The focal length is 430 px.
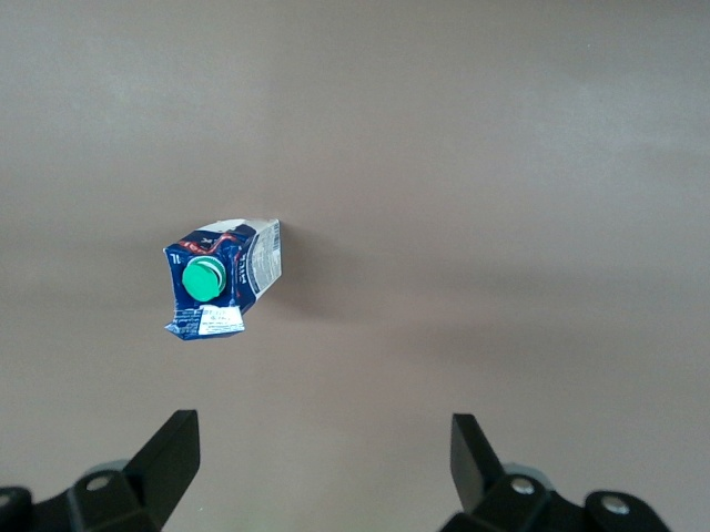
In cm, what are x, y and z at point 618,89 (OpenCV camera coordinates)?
(29.9, -20.5, 48.7)

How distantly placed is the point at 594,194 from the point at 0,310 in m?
0.748

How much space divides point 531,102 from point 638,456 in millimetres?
515

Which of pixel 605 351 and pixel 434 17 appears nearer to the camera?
pixel 434 17

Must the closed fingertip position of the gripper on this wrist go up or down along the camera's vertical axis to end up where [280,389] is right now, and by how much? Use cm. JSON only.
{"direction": "down", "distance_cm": 10.2}

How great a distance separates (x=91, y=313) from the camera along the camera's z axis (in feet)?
1.763

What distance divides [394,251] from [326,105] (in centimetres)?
18.7

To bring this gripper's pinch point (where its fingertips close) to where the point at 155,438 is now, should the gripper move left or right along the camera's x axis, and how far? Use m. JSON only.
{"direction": "left", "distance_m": 0.049}

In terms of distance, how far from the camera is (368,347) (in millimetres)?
558

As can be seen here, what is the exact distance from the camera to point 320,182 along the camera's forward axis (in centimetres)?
50.6

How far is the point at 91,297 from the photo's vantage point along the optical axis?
20.97 inches

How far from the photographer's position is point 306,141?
0.494 meters

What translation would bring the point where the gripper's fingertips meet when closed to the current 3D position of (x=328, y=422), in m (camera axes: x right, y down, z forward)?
(-0.029, 0.152, 0.420)

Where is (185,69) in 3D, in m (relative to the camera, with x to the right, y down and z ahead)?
(-0.191, -0.220, 0.472)

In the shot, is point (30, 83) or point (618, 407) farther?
point (618, 407)

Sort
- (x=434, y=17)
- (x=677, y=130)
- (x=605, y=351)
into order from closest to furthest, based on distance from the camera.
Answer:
(x=434, y=17), (x=677, y=130), (x=605, y=351)

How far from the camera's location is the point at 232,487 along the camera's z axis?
1.985ft

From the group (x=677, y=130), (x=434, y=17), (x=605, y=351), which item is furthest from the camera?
(x=605, y=351)

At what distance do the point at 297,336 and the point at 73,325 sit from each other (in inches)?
11.21

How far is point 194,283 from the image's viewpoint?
1.077 feet

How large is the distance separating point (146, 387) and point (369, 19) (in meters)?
0.529

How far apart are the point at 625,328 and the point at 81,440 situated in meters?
0.745

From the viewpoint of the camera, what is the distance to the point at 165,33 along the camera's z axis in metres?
0.463

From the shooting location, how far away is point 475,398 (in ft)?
1.902

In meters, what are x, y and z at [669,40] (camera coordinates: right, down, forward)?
(0.348, -0.254, 0.475)

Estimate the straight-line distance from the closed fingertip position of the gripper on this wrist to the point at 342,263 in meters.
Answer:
0.372

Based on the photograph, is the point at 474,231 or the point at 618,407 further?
the point at 618,407
